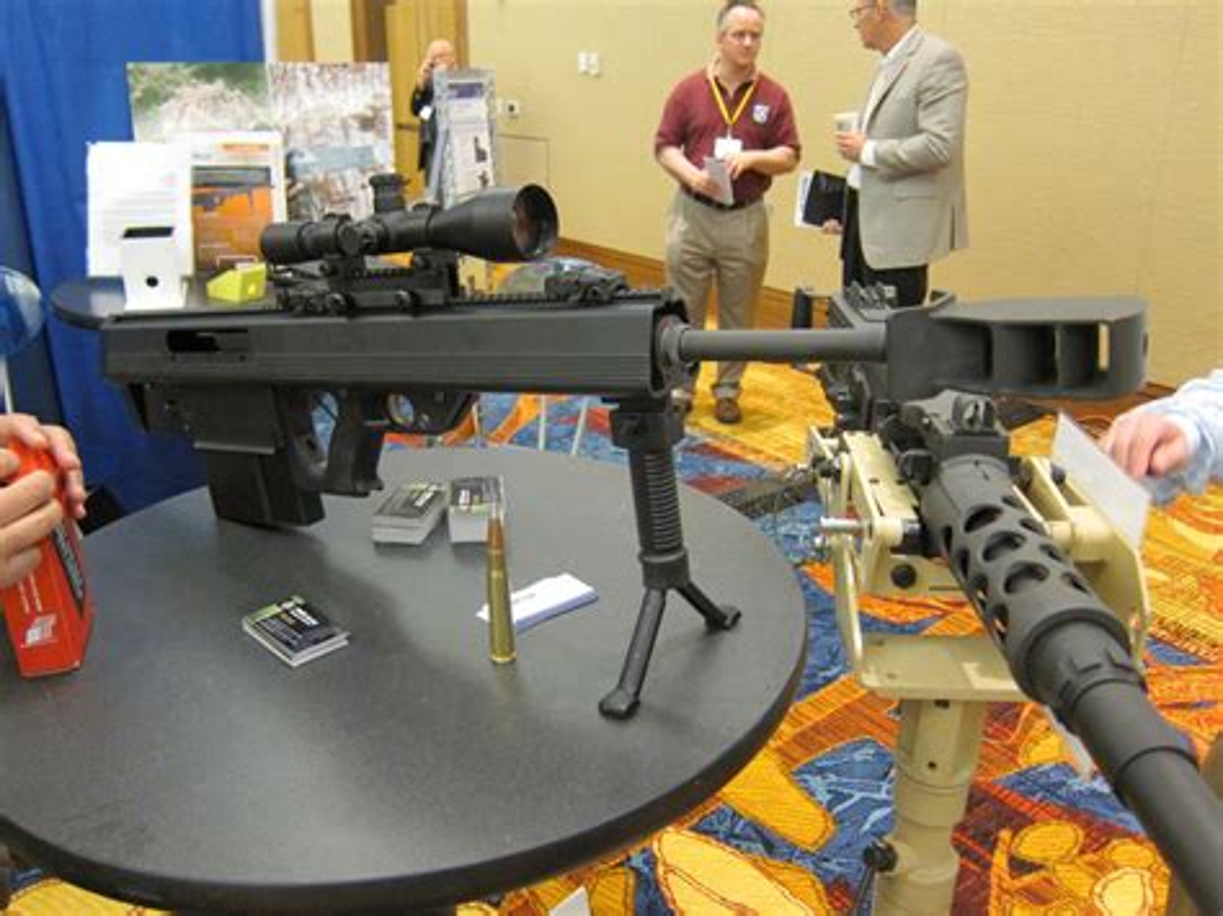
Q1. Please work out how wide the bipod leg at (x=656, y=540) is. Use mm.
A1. Approx. 42 millimetres

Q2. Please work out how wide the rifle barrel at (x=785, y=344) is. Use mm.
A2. Approx. 25 millimetres

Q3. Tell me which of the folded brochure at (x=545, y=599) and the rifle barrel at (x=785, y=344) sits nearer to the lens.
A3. The rifle barrel

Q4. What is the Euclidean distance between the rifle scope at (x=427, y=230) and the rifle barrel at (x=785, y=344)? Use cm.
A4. Approx. 41.3 centimetres

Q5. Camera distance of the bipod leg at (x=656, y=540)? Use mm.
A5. Approx. 1448 millimetres

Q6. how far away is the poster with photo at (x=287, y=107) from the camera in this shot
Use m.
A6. Approx. 3.045 metres

